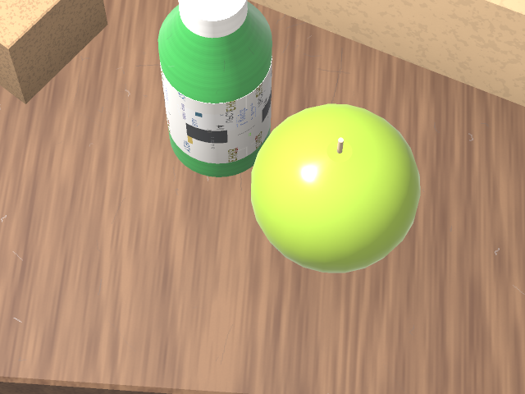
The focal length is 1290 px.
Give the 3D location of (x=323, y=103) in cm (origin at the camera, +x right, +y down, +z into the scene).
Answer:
(3.2, -4.9, 67.6)

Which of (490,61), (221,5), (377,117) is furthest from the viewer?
(490,61)

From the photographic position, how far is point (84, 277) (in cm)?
63.2

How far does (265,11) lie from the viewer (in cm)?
70.2

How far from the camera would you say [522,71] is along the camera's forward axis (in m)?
0.651

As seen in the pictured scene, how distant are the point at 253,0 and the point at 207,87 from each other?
0.453ft

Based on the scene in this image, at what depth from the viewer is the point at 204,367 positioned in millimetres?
612

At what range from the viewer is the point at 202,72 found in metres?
0.575

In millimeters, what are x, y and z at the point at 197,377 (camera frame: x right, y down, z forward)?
(-31, 85, 610)

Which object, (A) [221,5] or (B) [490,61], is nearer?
(A) [221,5]

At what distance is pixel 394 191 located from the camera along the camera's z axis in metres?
0.583

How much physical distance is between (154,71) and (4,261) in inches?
5.13

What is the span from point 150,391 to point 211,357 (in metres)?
0.033

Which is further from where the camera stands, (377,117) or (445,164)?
(445,164)

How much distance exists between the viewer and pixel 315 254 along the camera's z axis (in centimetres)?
59.0

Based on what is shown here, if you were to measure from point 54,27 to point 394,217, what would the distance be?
0.660 ft

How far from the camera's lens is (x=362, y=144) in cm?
58.3
